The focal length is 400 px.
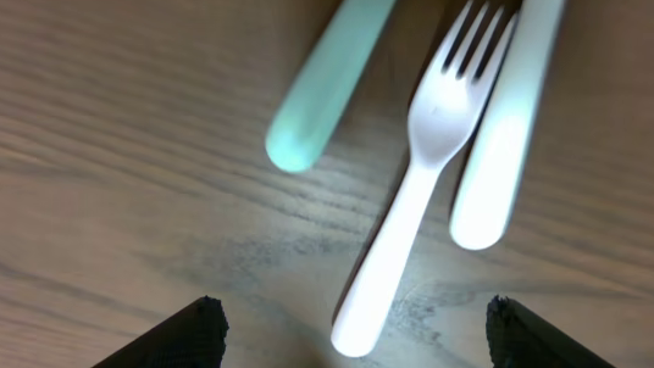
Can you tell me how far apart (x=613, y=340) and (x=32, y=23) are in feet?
0.931

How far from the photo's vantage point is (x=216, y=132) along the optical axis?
16.6 centimetres

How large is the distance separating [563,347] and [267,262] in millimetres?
139

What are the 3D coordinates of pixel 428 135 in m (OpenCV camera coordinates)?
(0.039, -0.019, 0.150)

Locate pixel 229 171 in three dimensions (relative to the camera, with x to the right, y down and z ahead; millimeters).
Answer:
(-41, -6, 172)

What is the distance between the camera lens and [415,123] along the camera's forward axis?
0.151m

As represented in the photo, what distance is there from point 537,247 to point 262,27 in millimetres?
144

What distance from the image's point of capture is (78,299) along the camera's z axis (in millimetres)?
209

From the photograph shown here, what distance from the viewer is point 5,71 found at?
170mm

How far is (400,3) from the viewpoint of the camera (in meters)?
0.139

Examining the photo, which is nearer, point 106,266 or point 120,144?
point 120,144

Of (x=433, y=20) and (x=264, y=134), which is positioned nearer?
(x=433, y=20)

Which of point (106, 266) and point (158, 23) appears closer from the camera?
point (158, 23)

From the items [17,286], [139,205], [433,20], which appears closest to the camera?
[433,20]

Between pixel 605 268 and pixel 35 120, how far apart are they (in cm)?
25.4

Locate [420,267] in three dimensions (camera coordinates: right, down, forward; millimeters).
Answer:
(42, 37, 176)

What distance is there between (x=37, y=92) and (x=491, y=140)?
18.6 cm

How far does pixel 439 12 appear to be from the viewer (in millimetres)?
138

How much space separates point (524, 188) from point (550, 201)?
0.013m

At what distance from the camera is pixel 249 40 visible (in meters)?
0.151

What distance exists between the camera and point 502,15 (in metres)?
0.135

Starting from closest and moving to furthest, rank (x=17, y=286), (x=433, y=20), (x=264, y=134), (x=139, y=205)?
(x=433, y=20)
(x=264, y=134)
(x=139, y=205)
(x=17, y=286)

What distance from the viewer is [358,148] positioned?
16.0cm
